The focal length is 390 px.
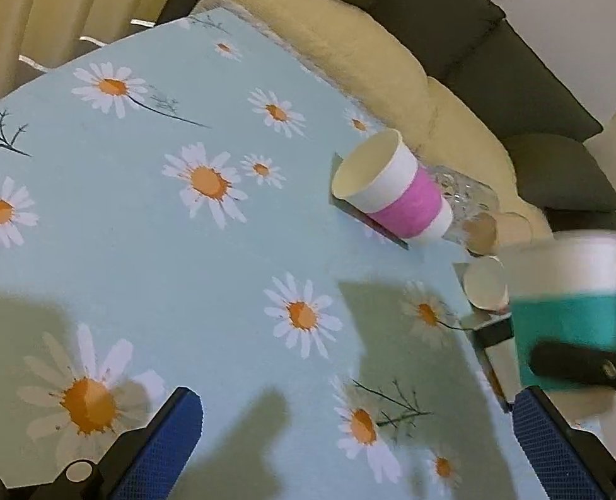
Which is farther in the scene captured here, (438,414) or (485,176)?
(485,176)

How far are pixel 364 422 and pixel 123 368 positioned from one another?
138 millimetres

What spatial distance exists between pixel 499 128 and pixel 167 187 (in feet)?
4.00

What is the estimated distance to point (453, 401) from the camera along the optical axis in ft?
0.88

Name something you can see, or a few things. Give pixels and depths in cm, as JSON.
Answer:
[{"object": "pink-banded cup", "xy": [395, 193], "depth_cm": 29.2}, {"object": "daisy tablecloth", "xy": [118, 252], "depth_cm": 17.9}, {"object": "sofa", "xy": [421, 12], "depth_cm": 99.2}]

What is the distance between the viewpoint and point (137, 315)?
0.17 meters

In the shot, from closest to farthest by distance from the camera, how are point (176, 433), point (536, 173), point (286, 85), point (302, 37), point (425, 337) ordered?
1. point (176, 433)
2. point (425, 337)
3. point (286, 85)
4. point (302, 37)
5. point (536, 173)

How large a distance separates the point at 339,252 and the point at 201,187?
0.363 ft

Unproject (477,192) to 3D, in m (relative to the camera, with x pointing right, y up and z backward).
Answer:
(0.181, 0.065, -0.390)

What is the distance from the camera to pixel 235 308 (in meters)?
0.20

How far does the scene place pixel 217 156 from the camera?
10.34 inches

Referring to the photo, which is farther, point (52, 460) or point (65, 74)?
point (65, 74)

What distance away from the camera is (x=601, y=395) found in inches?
5.83

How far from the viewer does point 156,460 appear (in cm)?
8.3

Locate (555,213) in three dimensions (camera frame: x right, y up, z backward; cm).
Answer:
(75.1, 12.9, -102.3)

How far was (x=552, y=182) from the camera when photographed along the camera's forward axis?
91.6 cm

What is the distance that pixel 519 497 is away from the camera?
9.70 inches

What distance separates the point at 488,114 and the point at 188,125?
116.0 centimetres
